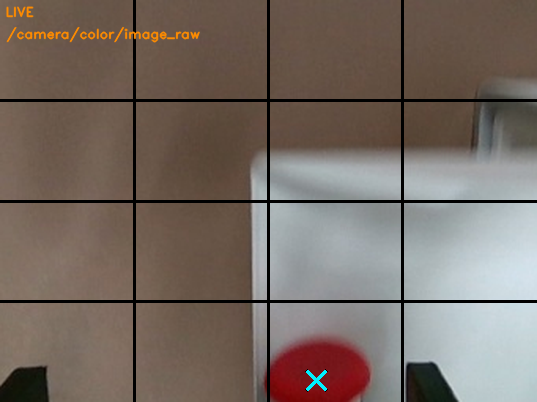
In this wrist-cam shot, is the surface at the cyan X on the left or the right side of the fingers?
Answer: right
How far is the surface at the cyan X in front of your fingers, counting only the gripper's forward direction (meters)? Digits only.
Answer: 0.056
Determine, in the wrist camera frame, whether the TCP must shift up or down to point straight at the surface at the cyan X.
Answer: down
